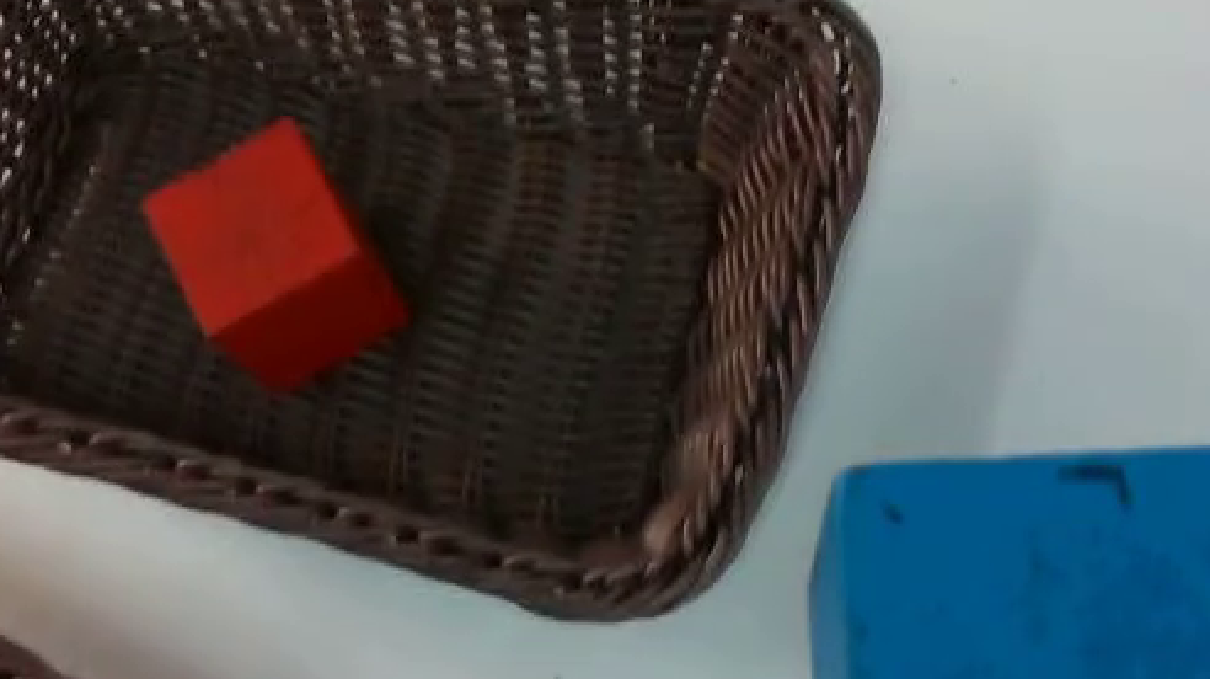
1. Determine the physical width of the red cube. No need to be exact.
5 cm or so.
